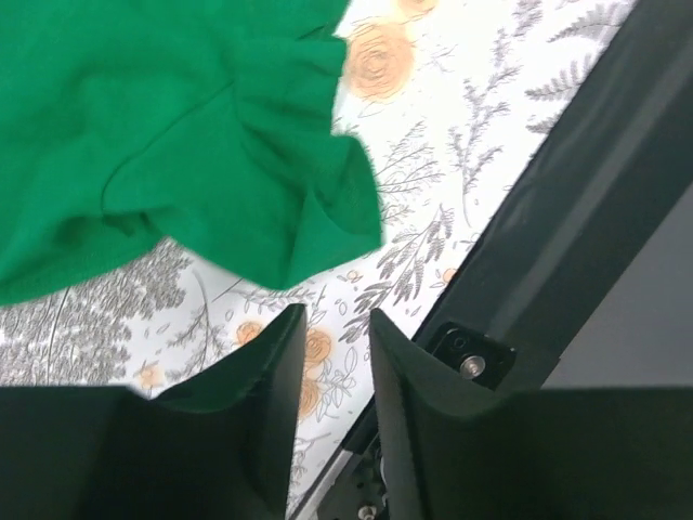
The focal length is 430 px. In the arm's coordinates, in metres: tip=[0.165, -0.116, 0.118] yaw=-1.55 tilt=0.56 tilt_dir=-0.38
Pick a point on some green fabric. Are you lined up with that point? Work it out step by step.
Green fabric: at (159, 118)
Going straight down, the gripper lands at: (299, 243)
Gap right in the picture ≈ -0.064 m
Gap up in the picture ≈ 0.062 m
Picture right, in the arm's axes = (cos(yaw), sin(yaw)) = (cos(-1.55), sin(-1.55)) = (0.021, -1.000)
Picture up, in the arm's axes = (-sin(yaw), cos(yaw)) = (1.000, 0.021)
Move = gap right × picture right + gap up × picture up = -0.064 × (0.021, -1.000) + 0.062 × (1.000, 0.021) = (0.061, 0.065) m
New position = tip + move = (0.165, -0.116) + (0.061, 0.065) = (0.226, -0.051) m
Distance to move = √(0.061² + 0.065²) = 0.089 m
Lined up (within 0.02 m)? 0.089 ≥ 0.02, so no
